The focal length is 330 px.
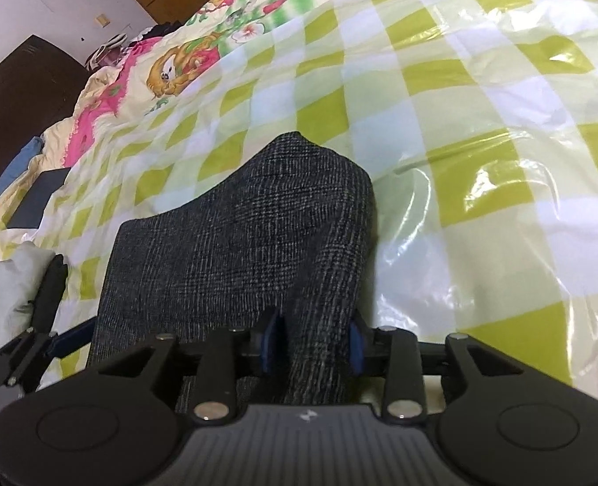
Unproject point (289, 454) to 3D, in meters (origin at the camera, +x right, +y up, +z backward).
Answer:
(-0.002, -0.035, -0.047)

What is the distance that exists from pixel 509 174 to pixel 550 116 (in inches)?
2.37

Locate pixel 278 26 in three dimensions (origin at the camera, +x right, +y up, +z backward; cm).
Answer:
(-3.6, 35.3, -45.6)

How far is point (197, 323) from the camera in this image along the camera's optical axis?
7.12 inches

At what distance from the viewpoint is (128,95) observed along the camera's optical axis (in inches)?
32.95

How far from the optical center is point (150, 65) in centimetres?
76.3

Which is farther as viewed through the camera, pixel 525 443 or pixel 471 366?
pixel 471 366

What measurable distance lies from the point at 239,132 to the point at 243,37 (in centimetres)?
28.0

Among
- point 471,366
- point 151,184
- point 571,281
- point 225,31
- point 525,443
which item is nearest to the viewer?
point 525,443

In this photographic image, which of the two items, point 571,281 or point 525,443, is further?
point 571,281

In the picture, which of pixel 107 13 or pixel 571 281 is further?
pixel 107 13

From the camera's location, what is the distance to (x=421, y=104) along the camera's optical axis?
0.215 metres

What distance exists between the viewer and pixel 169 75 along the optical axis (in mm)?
647

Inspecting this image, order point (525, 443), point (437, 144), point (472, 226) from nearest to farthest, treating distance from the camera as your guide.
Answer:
point (525, 443), point (472, 226), point (437, 144)

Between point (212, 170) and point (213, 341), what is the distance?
25.3 cm

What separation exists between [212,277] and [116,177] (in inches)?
13.70

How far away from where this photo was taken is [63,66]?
1.064 m

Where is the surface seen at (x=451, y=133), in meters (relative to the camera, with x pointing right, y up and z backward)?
(0.099, 0.071, -0.190)

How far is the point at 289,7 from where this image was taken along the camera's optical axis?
1.497 feet

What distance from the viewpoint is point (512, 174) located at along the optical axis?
0.155 m

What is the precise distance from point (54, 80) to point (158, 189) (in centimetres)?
131.2

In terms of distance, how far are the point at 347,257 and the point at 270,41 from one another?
17.07 inches

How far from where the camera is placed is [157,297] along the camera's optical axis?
19.8cm
